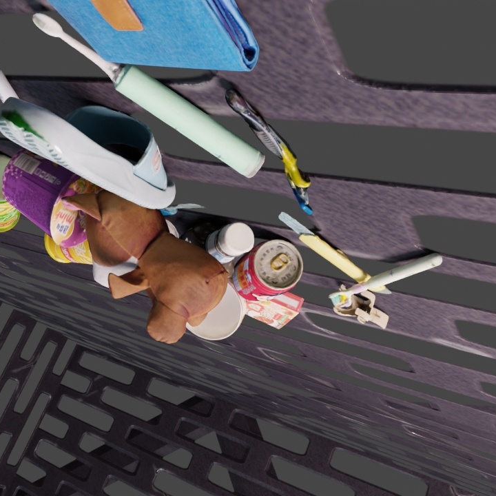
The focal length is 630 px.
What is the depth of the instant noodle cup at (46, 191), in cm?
76.4
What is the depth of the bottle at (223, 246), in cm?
78.4
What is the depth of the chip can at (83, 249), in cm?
86.8
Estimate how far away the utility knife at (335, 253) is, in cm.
70.2
